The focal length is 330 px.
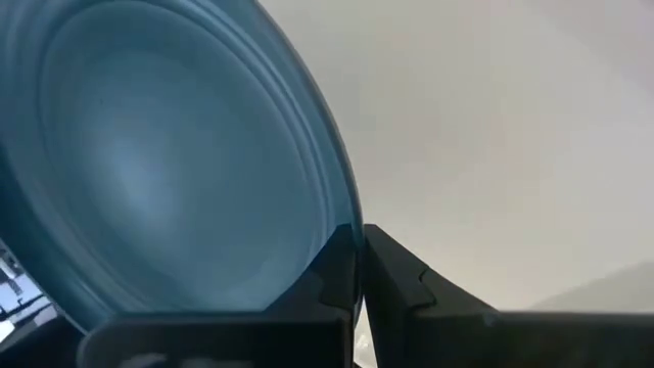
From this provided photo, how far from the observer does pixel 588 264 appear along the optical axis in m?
0.194

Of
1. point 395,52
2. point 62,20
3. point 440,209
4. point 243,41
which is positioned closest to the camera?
point 243,41

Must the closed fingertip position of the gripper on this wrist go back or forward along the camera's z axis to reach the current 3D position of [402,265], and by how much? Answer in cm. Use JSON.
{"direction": "back", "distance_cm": 3.6}

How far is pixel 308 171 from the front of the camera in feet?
0.368

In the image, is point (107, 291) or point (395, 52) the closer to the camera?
point (107, 291)

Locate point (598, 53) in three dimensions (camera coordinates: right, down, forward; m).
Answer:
(0.131, -0.062, 0.157)

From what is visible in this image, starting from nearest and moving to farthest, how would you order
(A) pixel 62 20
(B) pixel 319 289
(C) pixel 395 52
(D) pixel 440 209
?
1. (B) pixel 319 289
2. (A) pixel 62 20
3. (C) pixel 395 52
4. (D) pixel 440 209

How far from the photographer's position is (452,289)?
0.205ft

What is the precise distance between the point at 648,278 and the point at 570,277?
1.37 inches

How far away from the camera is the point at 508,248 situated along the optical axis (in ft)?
0.717

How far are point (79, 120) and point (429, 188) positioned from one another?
0.674ft

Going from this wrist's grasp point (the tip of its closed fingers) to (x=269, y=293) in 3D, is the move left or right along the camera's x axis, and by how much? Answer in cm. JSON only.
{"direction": "left", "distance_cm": 3.3}

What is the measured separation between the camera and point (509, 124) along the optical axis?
7.47 inches

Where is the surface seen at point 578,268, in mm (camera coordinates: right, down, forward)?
(154, 52, 198)

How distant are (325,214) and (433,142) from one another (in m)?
0.132

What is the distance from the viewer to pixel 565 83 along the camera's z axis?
16.8 cm

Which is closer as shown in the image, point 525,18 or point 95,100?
point 95,100

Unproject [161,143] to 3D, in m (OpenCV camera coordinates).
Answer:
(-0.066, -0.016, 0.133)

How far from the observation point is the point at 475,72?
0.189 m

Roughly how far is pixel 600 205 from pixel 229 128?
19.9 cm

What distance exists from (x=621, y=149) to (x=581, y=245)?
6.1 cm

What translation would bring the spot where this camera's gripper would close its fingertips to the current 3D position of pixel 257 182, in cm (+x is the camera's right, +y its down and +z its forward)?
(-3.6, -1.8, 1.4)

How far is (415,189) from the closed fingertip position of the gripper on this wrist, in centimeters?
14.3

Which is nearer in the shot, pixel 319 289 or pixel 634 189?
pixel 319 289

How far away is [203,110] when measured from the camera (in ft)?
0.397

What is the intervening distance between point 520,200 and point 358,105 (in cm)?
12.4

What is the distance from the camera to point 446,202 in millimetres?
231
